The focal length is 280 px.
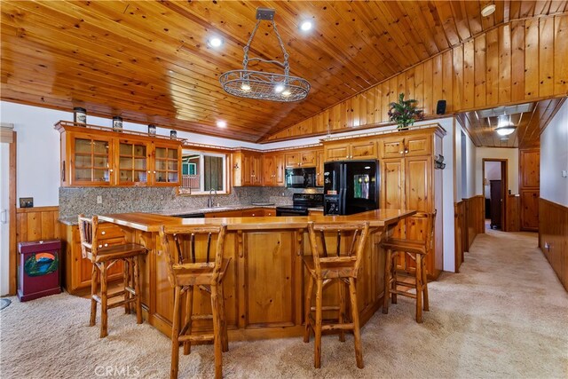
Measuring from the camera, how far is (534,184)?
7.80m

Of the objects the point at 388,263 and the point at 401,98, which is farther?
the point at 401,98

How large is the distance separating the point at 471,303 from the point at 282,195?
4082mm

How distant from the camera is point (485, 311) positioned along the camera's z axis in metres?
2.98

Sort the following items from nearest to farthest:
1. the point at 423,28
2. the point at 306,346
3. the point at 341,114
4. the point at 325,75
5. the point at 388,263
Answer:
1. the point at 306,346
2. the point at 388,263
3. the point at 423,28
4. the point at 325,75
5. the point at 341,114

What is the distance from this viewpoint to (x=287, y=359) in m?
2.15

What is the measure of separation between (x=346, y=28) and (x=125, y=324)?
13.4 ft

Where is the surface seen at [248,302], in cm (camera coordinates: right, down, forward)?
(-31, 99, 243)

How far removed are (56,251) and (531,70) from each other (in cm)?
669

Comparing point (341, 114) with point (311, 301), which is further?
point (341, 114)

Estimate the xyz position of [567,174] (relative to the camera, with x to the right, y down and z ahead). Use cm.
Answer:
(362, -19, 353)

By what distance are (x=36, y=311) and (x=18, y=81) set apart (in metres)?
2.62

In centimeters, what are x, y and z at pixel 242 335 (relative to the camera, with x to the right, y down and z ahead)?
(-36, 126, 240)

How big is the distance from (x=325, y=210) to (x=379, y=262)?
6.15ft

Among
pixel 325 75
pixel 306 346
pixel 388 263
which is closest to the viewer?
pixel 306 346

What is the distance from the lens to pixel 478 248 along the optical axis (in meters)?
6.09

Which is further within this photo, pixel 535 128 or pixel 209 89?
pixel 535 128

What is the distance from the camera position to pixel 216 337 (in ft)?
6.30

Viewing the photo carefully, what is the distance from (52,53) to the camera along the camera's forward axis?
2.90m

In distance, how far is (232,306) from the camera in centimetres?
241

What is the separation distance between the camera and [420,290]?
2.78 metres

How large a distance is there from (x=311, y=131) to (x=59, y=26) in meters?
4.12

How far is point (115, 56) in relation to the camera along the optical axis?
3100 mm
